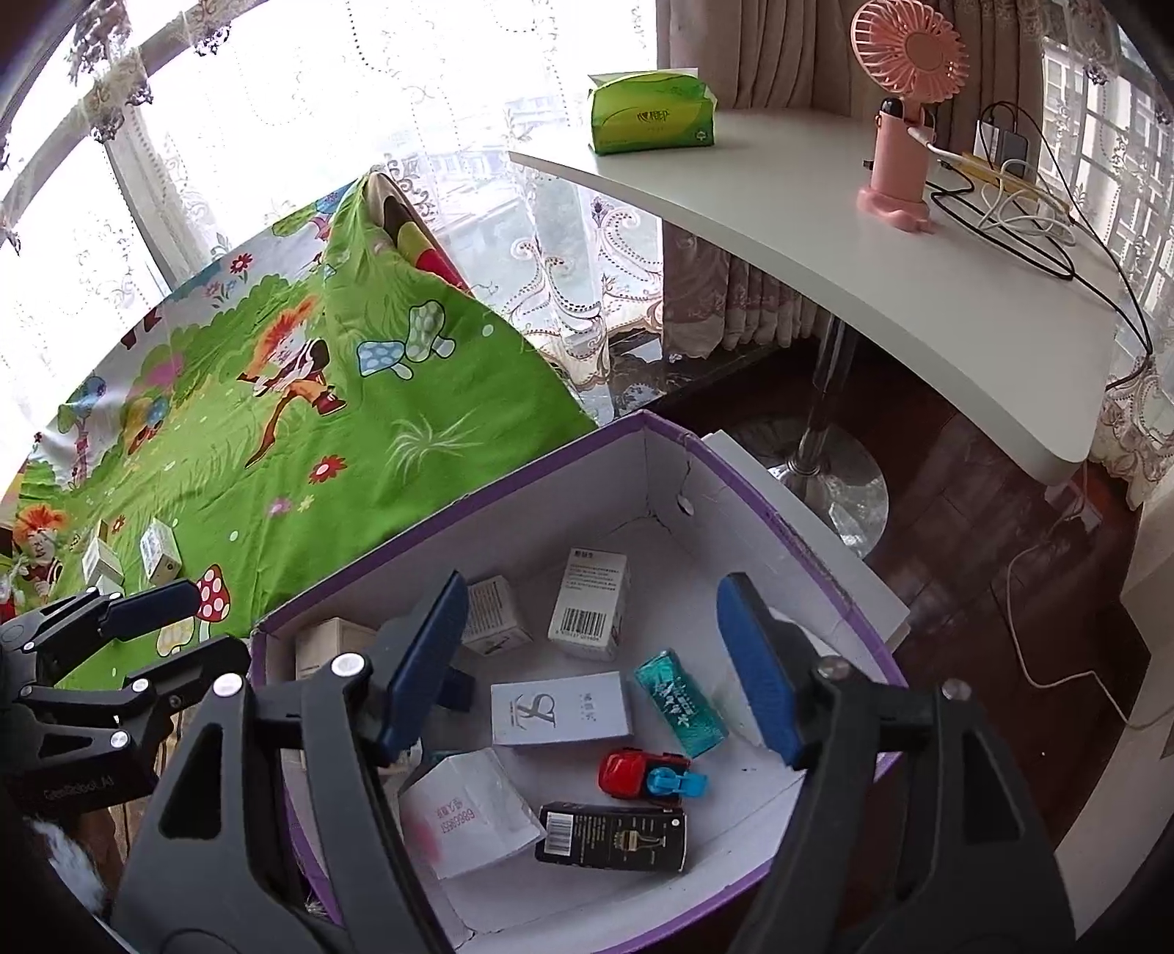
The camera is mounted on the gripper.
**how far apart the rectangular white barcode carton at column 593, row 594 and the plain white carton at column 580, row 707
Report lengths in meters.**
approx. 0.073 m

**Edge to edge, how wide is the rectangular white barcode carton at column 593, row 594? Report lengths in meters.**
approx. 0.043 m

